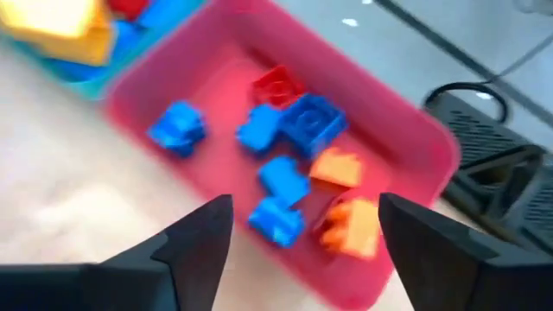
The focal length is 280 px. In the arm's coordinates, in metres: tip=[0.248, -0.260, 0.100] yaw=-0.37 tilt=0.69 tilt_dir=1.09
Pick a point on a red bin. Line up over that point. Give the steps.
Red bin: pixel (406, 130)
Spot straight below the gripper: (284, 222)
Error right in the picture: about 0.081 m
Error up in the picture: about 0.060 m
Picture right, in the arm's axes = (cos(yaw), sin(yaw)) = (cos(-0.37), sin(-0.37)) = (0.932, -0.362)
Picture up, in the arm's axes = (-sin(yaw), cos(yaw)) = (0.362, 0.932)
Move = error right * picture right + error up * picture up = 0.081 * (0.932, -0.362) + 0.060 * (0.362, 0.932) = (0.097, 0.027) m
New position = tip + move = (0.248, -0.260) + (0.097, 0.027) = (0.345, -0.233) m
Length of the move = sqrt(0.097^2 + 0.027^2) = 0.101 m
Lined up to begin with (within 0.02 m)? 0.101 >= 0.02, so no
